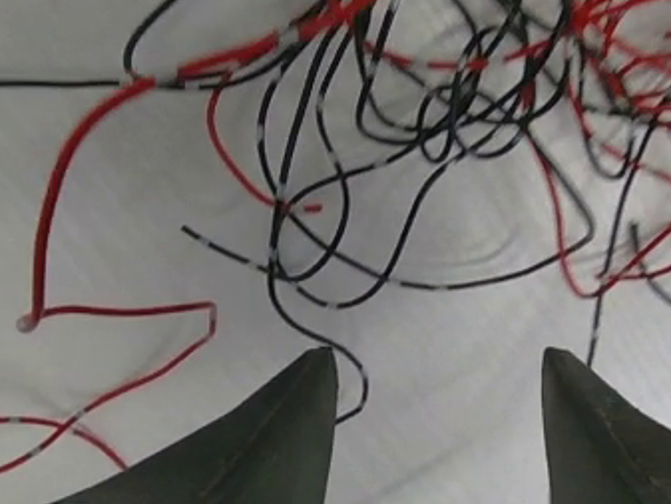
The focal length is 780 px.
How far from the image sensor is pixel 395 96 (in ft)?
0.577

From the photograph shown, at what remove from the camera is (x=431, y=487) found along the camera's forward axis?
210 mm

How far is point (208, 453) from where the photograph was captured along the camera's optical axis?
0.093 metres

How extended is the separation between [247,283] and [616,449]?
4.68 inches

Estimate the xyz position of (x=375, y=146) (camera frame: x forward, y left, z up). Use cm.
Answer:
(18.0, -0.8, 2.4)

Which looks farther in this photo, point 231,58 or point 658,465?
point 231,58

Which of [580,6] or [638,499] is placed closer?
[638,499]

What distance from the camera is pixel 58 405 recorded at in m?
0.204

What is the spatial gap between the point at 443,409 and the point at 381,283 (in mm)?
40

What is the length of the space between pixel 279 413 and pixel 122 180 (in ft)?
0.315

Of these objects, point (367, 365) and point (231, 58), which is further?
point (367, 365)

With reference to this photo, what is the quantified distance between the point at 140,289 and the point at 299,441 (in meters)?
0.091

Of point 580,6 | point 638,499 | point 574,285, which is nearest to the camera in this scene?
point 638,499

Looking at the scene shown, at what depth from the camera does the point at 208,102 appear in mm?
178

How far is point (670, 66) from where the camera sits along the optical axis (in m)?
0.171

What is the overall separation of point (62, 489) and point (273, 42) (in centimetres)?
13.0

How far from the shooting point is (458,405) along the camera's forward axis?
0.201 metres

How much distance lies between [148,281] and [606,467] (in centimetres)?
13.2

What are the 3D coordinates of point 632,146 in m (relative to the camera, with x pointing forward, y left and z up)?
(0.177, -0.069, 0.025)

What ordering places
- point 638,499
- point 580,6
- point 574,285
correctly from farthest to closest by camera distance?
point 574,285
point 580,6
point 638,499

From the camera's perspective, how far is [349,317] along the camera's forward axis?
194mm

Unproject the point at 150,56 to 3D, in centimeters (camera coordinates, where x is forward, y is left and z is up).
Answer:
(17.6, 4.1, 4.2)

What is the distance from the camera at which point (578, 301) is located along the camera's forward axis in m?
0.191
